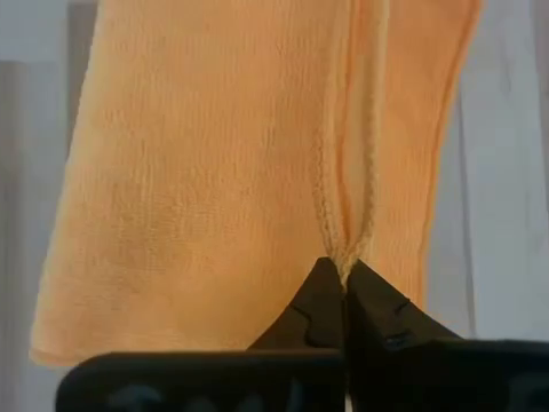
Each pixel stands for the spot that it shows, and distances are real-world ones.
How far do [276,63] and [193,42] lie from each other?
0.033 meters

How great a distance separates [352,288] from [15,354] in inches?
5.25

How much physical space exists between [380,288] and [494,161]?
125 mm

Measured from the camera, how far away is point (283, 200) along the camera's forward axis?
14.5cm

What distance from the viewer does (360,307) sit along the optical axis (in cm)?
7.4

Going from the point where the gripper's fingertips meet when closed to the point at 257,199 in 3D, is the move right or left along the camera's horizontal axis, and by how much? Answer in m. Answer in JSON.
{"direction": "left", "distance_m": 0.023}

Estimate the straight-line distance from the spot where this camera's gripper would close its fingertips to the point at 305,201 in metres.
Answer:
0.042

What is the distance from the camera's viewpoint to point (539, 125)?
172 mm

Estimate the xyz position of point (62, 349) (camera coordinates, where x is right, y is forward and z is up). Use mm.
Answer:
(-77, 138, -52)

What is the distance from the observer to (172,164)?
14.3cm

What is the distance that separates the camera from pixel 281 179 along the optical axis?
5.73 inches

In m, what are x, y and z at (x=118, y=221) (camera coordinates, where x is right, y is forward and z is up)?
(-0.058, 0.142, -0.006)

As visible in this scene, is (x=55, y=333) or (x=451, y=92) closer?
(x=55, y=333)

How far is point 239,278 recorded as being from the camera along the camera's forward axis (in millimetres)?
145

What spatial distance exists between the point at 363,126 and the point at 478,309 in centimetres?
9.9

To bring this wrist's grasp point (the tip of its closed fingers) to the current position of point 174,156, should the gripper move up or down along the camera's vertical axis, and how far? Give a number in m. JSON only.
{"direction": "up", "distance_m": 0.038}

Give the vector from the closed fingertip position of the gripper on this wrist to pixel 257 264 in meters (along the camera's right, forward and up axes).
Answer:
(-0.023, 0.037, -0.004)

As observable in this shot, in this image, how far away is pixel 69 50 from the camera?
15.2 centimetres

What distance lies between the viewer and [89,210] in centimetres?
14.1

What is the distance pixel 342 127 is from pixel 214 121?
0.165ft

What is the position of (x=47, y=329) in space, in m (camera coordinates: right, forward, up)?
(-0.083, 0.139, -0.045)

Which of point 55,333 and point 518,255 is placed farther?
point 518,255

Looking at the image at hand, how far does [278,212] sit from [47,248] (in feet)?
0.293

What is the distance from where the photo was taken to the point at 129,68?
5.71 inches
